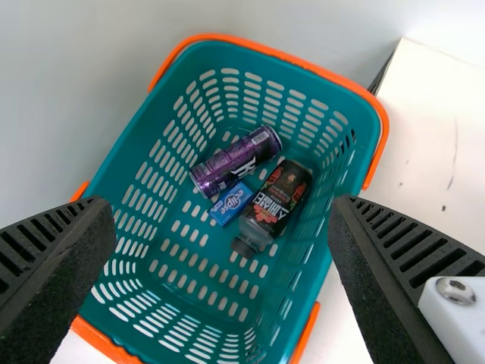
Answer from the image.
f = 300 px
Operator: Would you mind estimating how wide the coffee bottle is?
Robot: 6.1cm.
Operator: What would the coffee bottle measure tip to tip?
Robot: 15.9cm.
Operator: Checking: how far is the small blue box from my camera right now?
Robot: 48.0cm.
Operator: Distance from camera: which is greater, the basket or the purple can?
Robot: The purple can.
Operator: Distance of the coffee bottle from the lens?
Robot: 43.5cm.
